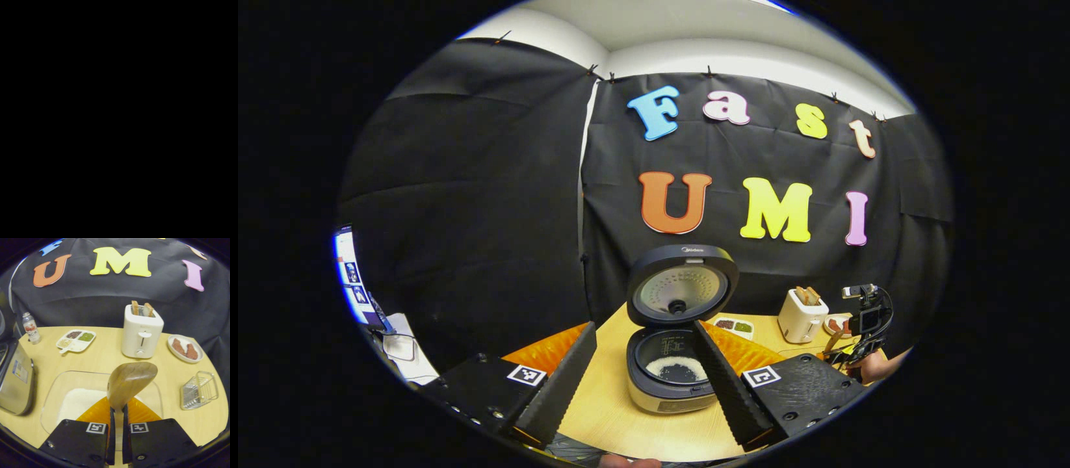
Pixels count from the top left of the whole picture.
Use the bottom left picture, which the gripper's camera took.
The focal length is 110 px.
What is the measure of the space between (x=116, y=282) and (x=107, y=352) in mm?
471

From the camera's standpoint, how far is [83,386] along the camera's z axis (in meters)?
0.268

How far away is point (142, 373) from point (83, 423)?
6.8 centimetres

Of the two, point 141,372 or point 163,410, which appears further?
point 163,410

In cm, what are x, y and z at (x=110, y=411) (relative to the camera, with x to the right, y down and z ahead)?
(-0.5, 7.1, 9.4)

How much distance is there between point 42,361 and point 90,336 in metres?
0.258

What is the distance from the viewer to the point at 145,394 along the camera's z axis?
0.844 feet

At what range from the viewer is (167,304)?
532 millimetres

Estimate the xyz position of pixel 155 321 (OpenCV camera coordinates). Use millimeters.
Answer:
(123, -110, 288)

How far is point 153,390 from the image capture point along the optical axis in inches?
10.61

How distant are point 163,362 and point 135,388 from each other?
0.336m

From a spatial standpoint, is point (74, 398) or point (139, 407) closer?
point (139, 407)

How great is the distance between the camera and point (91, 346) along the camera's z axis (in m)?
0.432

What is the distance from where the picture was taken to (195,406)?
0.190m

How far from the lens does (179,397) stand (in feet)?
0.807

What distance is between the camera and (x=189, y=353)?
0.391 metres

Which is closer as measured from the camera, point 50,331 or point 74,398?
point 74,398
